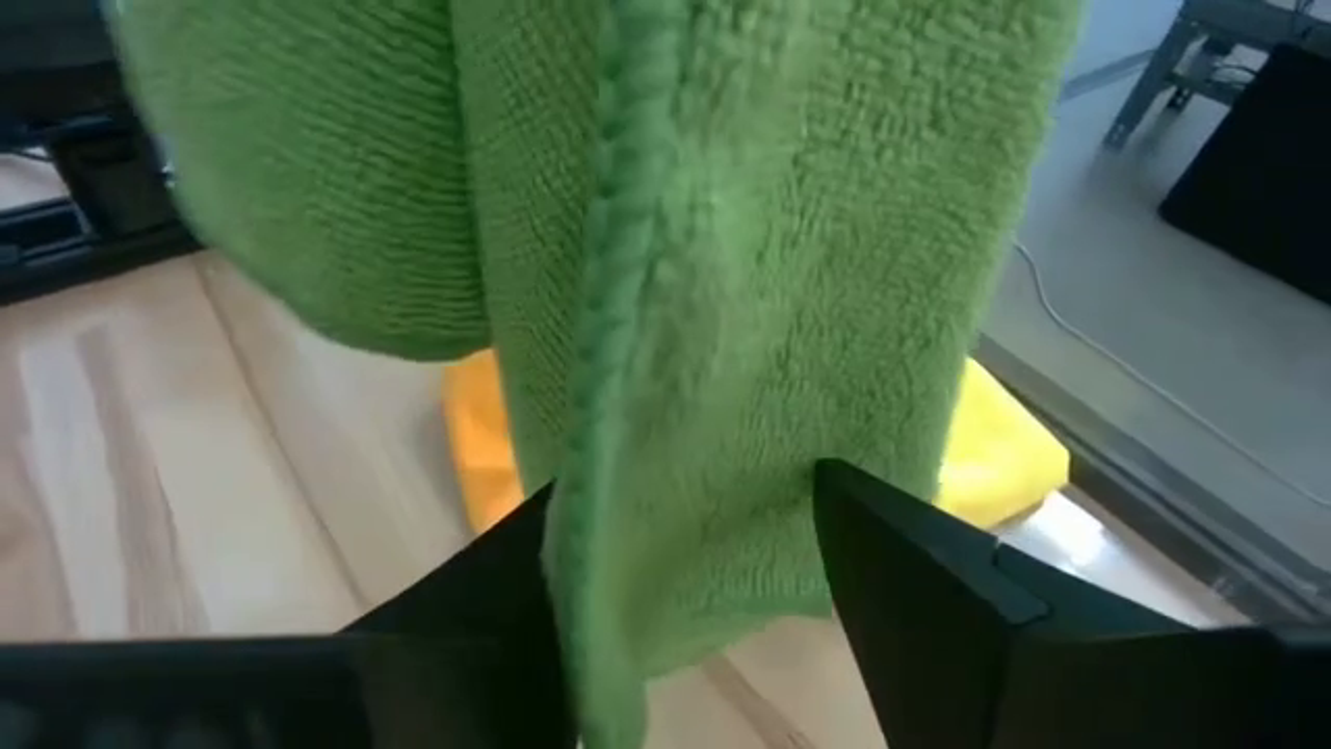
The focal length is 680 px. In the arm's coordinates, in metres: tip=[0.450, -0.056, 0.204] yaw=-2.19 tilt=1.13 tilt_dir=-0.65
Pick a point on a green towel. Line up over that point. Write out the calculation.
Green towel: at (662, 194)
Spot straight below the gripper: (726, 490)
Gap right in the picture ≈ -0.014 m
Gap up in the picture ≈ -0.001 m
Picture right, in the arm's axes = (cos(yaw), sin(yaw)) = (cos(-2.19), sin(-2.19)) = (-0.580, -0.814)
Picture up, in the arm's axes = (-sin(yaw), cos(yaw)) = (0.814, -0.580)
Move = gap right × picture right + gap up × picture up = -0.014 × (-0.580, -0.814) + (-0.001) × (0.814, -0.580) = (0.007, 0.012) m
Target = tip + move = (0.450, -0.056) + (0.007, 0.012) = (0.457, -0.044) m
Distance to move = √(0.007² + 0.012²) = 0.014 m
Lined up to begin with (within 0.02 m)? 0.014 < 0.02, so yes
